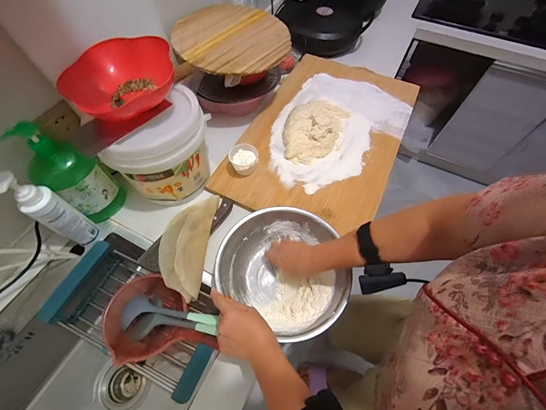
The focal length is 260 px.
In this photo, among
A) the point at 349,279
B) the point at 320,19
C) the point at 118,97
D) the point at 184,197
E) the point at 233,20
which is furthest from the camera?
the point at 320,19

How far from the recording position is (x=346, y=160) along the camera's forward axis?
2.482 feet

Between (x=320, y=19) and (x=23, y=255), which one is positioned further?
(x=320, y=19)

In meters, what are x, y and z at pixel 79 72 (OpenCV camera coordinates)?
(-0.368, -0.252, 0.501)

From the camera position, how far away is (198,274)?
1.920 ft

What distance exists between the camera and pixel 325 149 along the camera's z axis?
2.437ft

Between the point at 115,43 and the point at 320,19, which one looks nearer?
the point at 115,43

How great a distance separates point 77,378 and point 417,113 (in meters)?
2.087

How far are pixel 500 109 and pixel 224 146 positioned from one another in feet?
4.801

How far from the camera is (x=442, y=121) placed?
1.780m

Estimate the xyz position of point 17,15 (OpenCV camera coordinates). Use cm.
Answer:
(-42.8, -31.7, 44.2)

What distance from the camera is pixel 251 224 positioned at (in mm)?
585

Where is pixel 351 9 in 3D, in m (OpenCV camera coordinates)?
(0.352, -0.871, 1.178)

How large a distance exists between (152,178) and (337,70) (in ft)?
2.642

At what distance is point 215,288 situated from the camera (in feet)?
1.628

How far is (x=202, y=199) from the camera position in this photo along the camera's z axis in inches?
27.25

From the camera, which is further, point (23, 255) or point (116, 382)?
point (116, 382)

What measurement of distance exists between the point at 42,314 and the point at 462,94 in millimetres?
2195

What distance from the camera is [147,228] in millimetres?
672

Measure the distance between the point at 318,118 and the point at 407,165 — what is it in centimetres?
139.4

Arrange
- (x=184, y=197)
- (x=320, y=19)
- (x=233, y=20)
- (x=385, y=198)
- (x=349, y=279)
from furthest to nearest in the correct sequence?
(x=385, y=198)
(x=320, y=19)
(x=233, y=20)
(x=184, y=197)
(x=349, y=279)

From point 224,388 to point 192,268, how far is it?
0.238 metres

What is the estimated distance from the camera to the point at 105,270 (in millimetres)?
669
